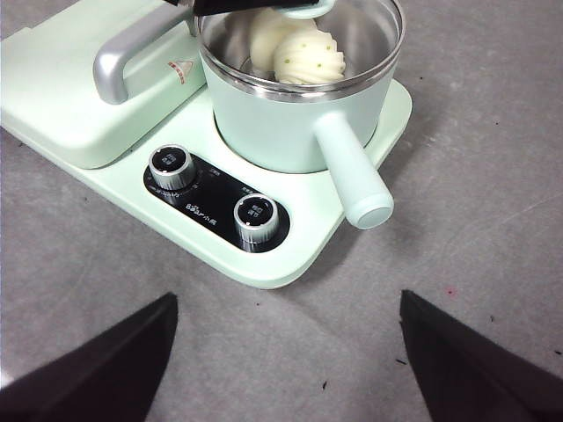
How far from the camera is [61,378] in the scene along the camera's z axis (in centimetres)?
7.6

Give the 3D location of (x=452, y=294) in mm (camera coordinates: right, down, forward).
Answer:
(141, 73, 341)

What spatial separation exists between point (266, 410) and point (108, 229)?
0.213 m

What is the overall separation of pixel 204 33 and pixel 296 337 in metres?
0.245

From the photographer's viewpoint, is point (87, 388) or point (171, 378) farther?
point (171, 378)

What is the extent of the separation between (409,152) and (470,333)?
35.6cm

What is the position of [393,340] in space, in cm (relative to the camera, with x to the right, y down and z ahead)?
(8.4, 10.5, 31.9)

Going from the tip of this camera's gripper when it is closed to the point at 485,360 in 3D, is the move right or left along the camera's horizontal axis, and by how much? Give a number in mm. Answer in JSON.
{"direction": "right", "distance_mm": 39}

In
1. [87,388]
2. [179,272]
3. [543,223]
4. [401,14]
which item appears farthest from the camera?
[543,223]

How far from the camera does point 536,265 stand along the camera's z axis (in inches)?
14.06

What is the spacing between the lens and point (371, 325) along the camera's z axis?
1.067 feet

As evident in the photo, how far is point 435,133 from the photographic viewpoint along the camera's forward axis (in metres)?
0.442

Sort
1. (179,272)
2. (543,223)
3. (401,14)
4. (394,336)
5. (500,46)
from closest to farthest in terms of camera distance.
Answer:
(401,14) → (394,336) → (179,272) → (543,223) → (500,46)

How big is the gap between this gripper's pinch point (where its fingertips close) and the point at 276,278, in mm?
167

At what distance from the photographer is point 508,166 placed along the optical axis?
417mm

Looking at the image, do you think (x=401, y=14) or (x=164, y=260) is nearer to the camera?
(x=401, y=14)

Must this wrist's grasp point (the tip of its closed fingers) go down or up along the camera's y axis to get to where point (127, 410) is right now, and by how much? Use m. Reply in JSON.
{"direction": "down", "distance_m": 0.017}

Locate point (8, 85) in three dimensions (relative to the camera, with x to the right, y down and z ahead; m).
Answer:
(-0.240, -0.107, 0.340)

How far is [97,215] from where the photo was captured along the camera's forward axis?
14.77 inches

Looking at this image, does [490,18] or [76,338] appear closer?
[76,338]

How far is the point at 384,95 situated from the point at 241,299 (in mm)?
204

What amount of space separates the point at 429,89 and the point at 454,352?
450 mm

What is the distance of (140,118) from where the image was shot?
33.9 centimetres

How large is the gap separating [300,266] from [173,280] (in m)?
0.120

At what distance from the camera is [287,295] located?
0.337m

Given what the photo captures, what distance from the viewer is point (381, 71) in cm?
27.9

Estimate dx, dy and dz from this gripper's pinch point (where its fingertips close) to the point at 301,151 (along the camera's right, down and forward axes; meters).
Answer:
(0.009, -0.075, 0.188)
